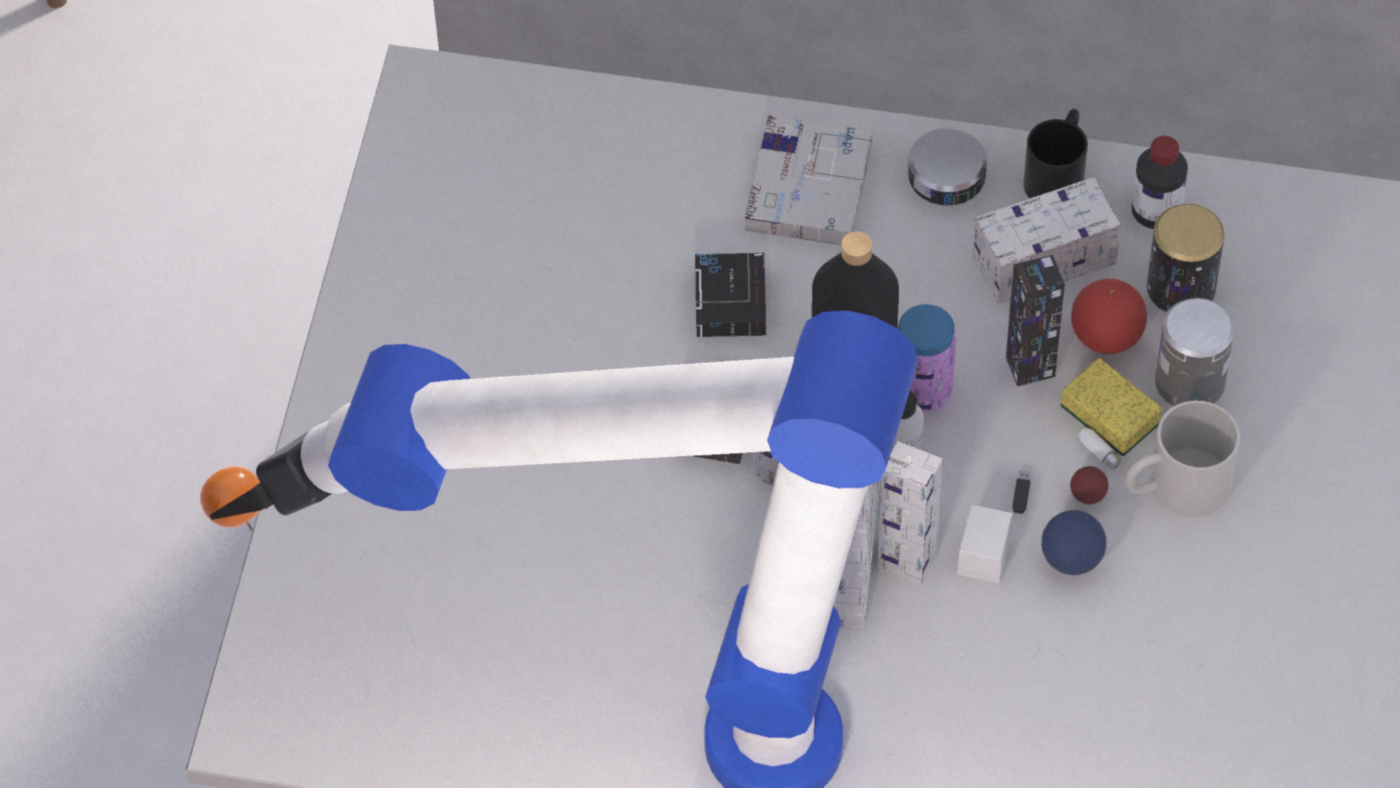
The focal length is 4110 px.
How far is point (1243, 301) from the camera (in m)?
4.394
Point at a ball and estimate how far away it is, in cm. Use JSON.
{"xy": [1089, 485], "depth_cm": 422.8}
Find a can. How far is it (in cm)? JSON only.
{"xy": [947, 167], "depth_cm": 445.3}
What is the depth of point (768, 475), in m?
4.260
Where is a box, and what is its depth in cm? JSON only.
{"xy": [808, 180], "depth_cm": 445.7}
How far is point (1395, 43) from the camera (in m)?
4.623
